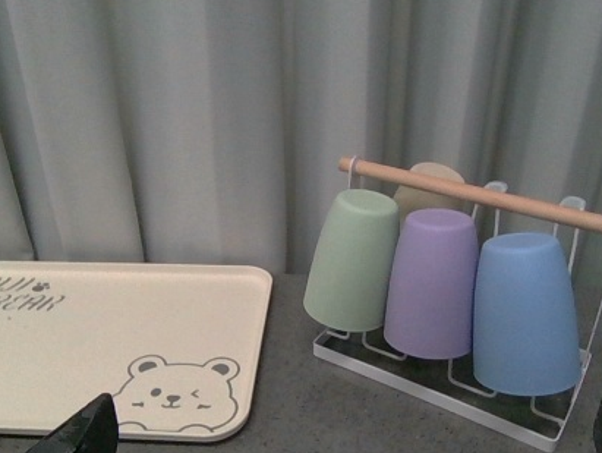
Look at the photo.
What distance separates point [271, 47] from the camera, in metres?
0.608 metres

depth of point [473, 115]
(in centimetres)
61.9 centimetres

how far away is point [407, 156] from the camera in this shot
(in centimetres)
68.2 centimetres

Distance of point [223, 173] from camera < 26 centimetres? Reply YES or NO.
NO

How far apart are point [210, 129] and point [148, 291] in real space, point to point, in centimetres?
19.6 centimetres

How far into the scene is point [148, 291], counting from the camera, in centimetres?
66.2 centimetres

